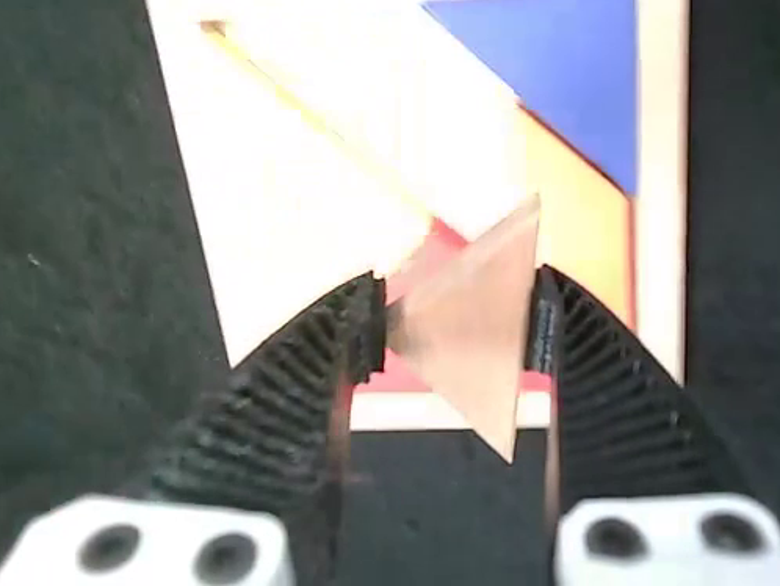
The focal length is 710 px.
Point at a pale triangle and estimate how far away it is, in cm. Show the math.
Location: (478, 326)
Opposite edges: (389, 313), (526, 329)
Apparent size = √((526 - 389)² + (329 - 313)²) = 138 px
Actual size ≈ 2.6 cm
Depth = focal length · actual size / apparent size = 710 · 2.6 / 138 = 13.4 cm
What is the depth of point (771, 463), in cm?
20.1
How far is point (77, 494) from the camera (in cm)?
22.9
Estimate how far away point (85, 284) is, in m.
0.20
